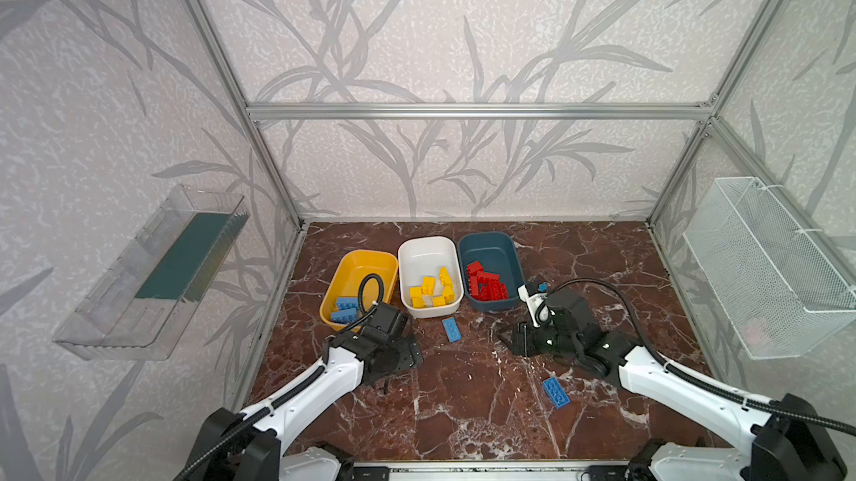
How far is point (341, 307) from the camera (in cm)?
100.5
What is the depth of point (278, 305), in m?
1.052
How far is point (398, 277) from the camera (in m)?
1.007
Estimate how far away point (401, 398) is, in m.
0.869
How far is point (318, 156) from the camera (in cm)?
108.3
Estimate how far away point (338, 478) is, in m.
0.647
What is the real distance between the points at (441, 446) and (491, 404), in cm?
14.1
